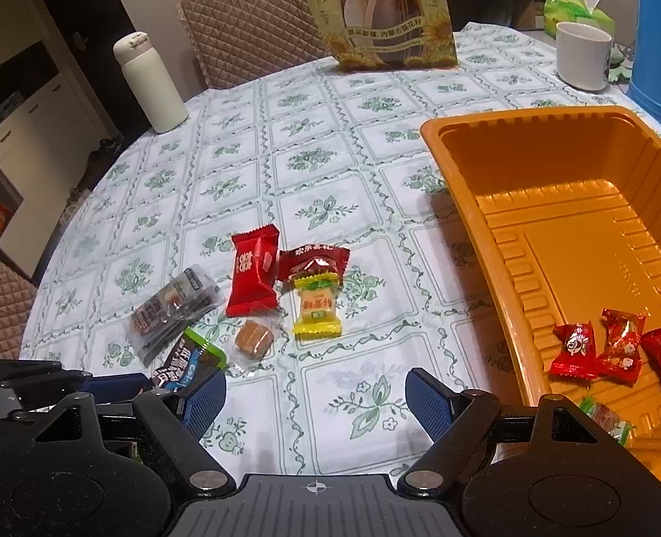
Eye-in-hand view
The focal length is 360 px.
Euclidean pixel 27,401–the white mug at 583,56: 650 millimetres
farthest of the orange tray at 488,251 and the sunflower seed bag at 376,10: the sunflower seed bag
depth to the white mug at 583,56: 336 millimetres
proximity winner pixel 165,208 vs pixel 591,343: pixel 591,343
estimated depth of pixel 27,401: 153 millimetres
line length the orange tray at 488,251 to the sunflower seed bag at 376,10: 421 millimetres
